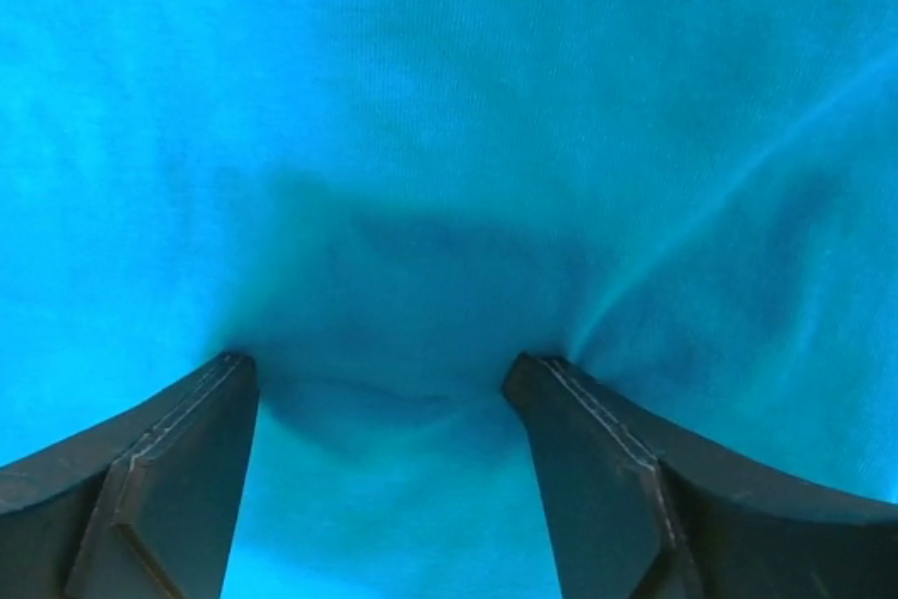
Operator: Fingertips: closer than 0.1 m to the cloth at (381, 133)? Return a boolean.
Robot: true
